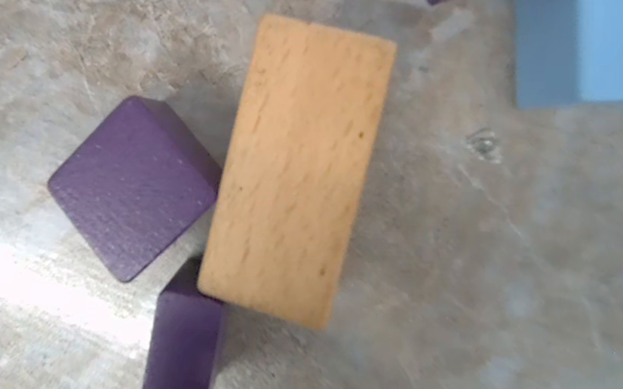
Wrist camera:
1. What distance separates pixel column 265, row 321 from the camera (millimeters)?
168 mm
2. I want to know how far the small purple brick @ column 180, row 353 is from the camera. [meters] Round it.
0.13 m
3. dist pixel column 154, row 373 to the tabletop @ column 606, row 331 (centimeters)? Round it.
13 cm
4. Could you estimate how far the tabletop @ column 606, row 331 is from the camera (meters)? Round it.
0.17 m
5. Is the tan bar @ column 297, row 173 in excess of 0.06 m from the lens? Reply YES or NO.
YES
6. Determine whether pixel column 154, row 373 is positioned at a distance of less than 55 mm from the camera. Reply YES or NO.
NO
